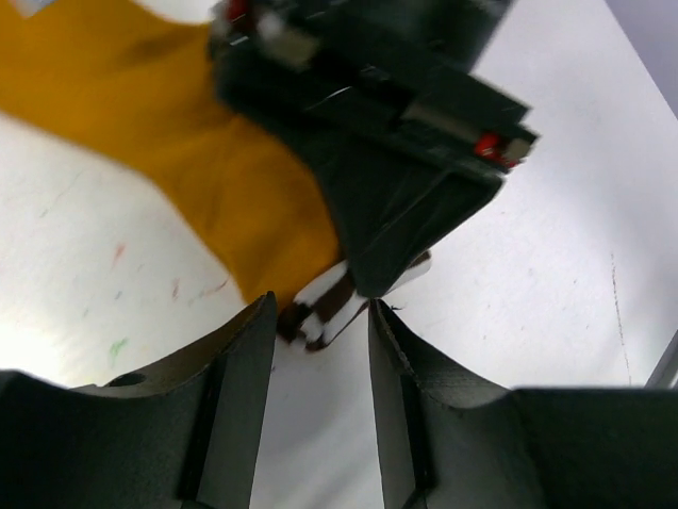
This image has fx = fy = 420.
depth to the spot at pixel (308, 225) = 199 millimetres
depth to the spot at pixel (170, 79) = 187 millimetres
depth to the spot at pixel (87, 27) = 180 millimetres
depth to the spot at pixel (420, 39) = 110 millimetres
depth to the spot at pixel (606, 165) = 342 millimetres
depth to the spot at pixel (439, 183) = 147 millimetres
